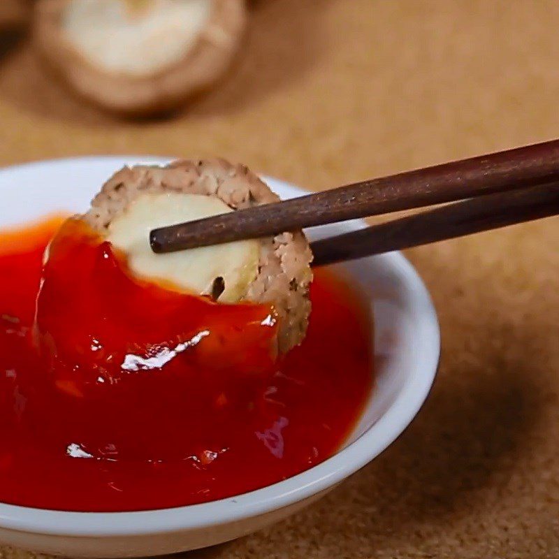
> please estimate depth for the white creamy filling @ column 185, row 260
(in cm) Tell me briefly.
Depth: 18.9 cm.
